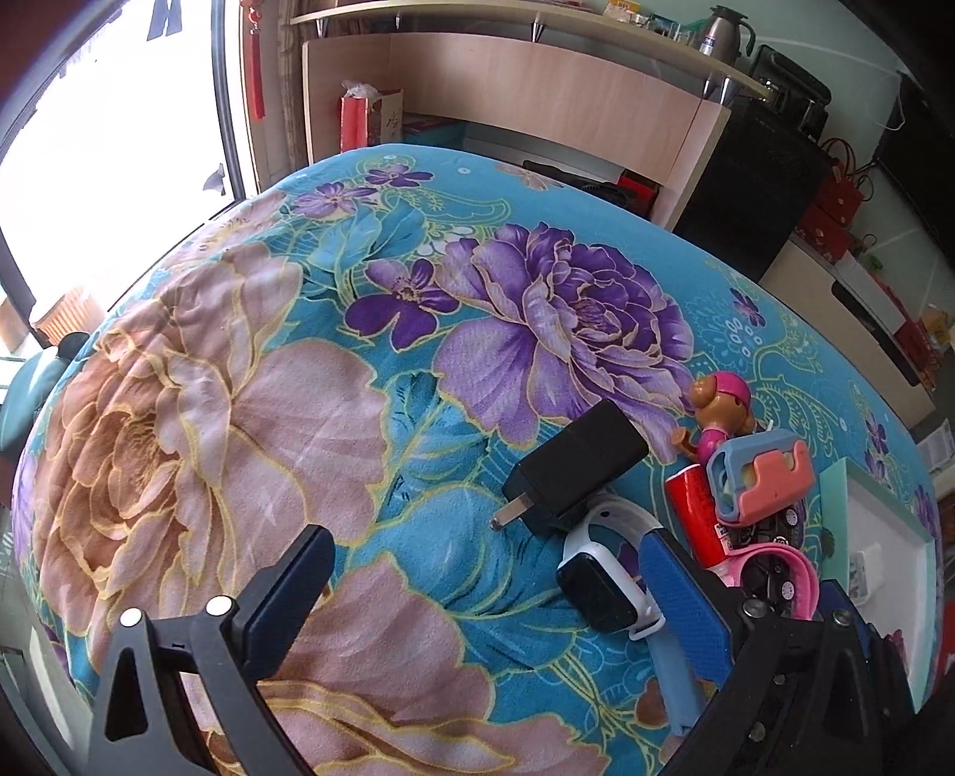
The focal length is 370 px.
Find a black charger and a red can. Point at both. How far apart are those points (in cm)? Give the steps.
Black charger: pixel (548, 486), depth ≈ 12.9 cm
Red can: pixel (687, 489), depth ≈ 16.0 cm
Gap across the image ≈ 7.8 cm
Depth gap = 16.0 - 12.9 = 3.1 cm
Straight-line distance = √(gap across the image² + depth gap²) = √(7.8² + 3.1²) = 8.4 cm
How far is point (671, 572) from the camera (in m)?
0.086
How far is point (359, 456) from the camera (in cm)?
15.7
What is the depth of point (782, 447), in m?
0.147
